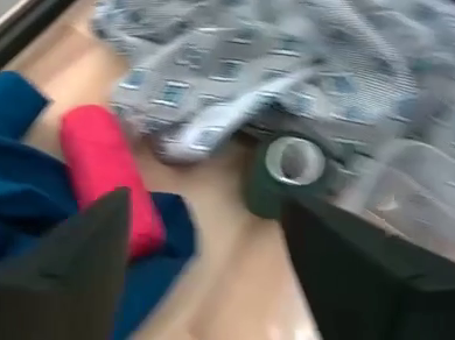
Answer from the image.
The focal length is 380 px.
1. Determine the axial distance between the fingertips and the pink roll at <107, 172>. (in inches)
4.6 in
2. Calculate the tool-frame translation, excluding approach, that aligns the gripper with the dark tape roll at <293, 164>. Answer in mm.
right 63 mm; down 42 mm
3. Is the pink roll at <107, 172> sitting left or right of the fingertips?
left
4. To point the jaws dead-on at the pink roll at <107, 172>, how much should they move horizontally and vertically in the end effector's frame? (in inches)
left 2.0 in; down 1.9 in
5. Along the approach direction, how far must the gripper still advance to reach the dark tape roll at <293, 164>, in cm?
11.6 cm
